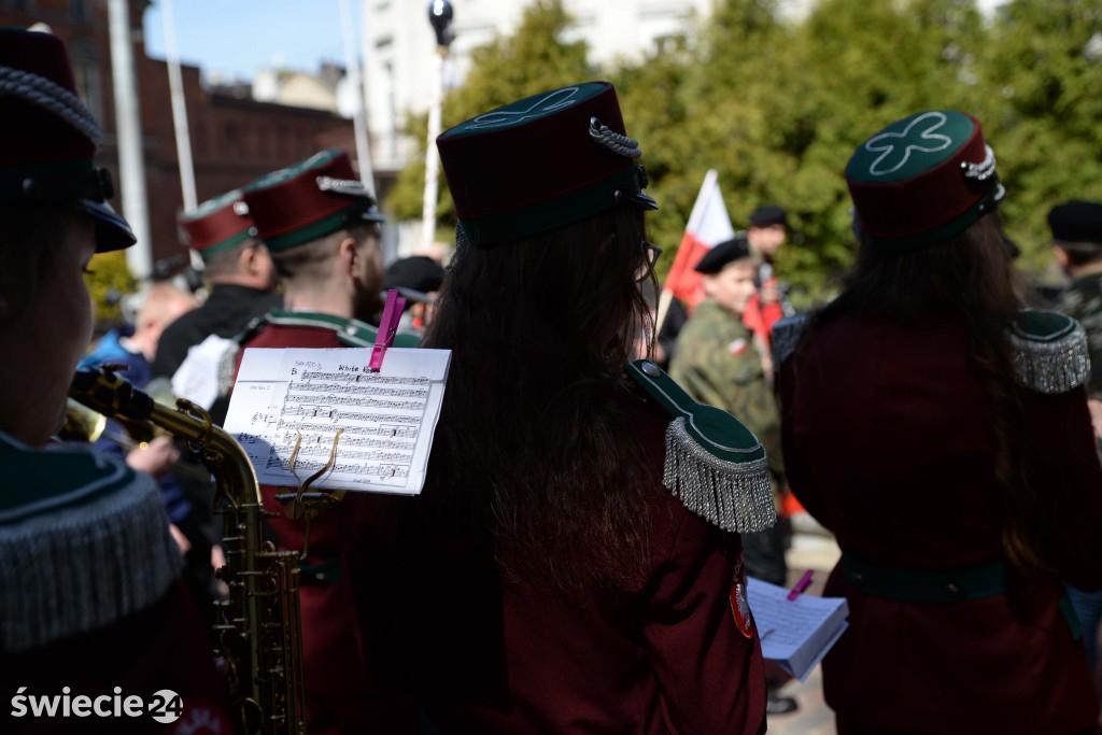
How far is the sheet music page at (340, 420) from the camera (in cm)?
154.8
